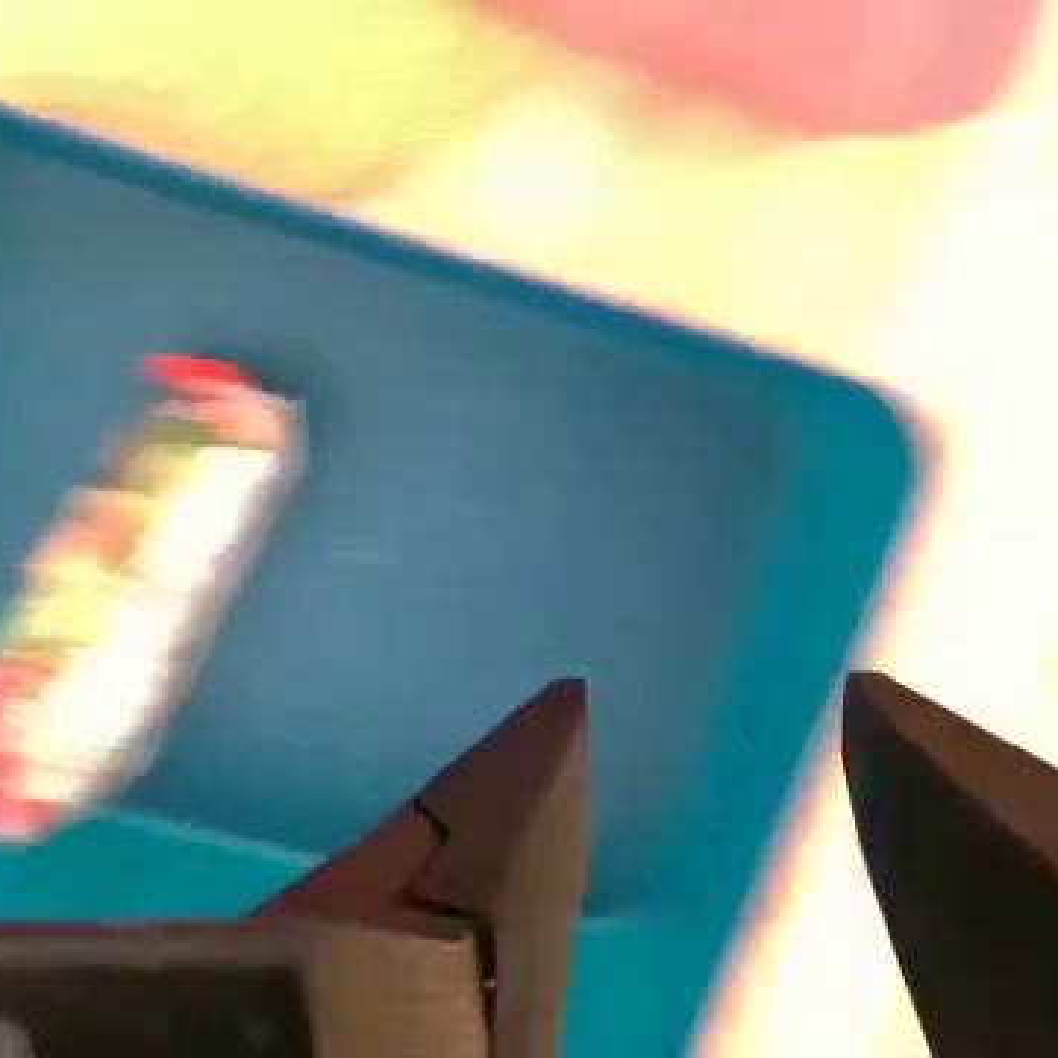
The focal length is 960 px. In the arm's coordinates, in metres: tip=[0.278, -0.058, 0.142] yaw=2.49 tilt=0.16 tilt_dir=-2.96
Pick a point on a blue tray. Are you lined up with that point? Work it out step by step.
Blue tray: at (553, 442)
Spot straight below the gripper: (600, 485)
Gap right in the image: about -0.012 m
Gap up in the image: about 0.012 m
Image right, in the arm's axes = (cos(yaw), sin(yaw)) = (cos(2.49), sin(2.49)) = (-0.795, 0.606)
Image up, in the arm's axes = (-sin(yaw), cos(yaw)) = (-0.606, -0.795)
Move = gap right * image right + gap up * image up = -0.012 * (-0.795, 0.606) + 0.012 * (-0.606, -0.795) = (0.002, -0.017) m
Target = tip + move = (0.278, -0.058) + (0.002, -0.017) = (0.280, -0.075) m
Length of the move = sqrt(0.002^2 + (-0.017)^2) = 0.017 m
Lined up (within 0.02 m)? 0.017 < 0.02, so yes
